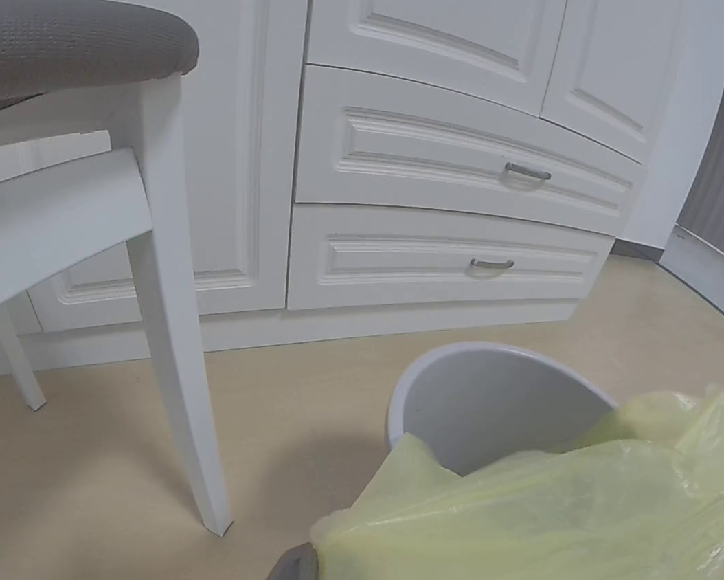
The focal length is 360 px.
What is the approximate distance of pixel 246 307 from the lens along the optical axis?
21.95 inches

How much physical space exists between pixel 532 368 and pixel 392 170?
346 mm

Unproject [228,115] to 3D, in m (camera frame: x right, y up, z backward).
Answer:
(-0.157, 0.221, -0.412)

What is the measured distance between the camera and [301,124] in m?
0.450

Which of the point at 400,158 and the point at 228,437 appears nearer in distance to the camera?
the point at 228,437

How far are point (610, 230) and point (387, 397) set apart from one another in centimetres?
67.8

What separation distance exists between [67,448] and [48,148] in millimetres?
396

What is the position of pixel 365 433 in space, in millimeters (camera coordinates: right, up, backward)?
(7, -206, -489)

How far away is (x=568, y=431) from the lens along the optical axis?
30.0 cm

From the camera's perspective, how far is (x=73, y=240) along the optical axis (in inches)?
4.41

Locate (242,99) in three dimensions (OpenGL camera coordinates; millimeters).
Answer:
(-138, 238, -409)

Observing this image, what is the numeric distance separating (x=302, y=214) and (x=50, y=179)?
0.424 metres

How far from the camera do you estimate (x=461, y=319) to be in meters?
0.773

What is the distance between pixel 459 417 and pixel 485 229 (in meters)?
0.419

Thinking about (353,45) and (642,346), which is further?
(642,346)

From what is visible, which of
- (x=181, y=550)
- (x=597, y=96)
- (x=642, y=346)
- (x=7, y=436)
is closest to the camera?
(x=181, y=550)

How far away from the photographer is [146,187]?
0.469 feet

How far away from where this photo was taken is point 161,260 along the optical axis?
0.531ft

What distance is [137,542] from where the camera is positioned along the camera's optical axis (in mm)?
276

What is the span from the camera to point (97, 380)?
47.1 cm

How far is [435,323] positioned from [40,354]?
75.2cm

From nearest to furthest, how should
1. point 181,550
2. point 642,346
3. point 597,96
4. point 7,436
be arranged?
point 181,550
point 7,436
point 597,96
point 642,346

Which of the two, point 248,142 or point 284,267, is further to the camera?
point 284,267
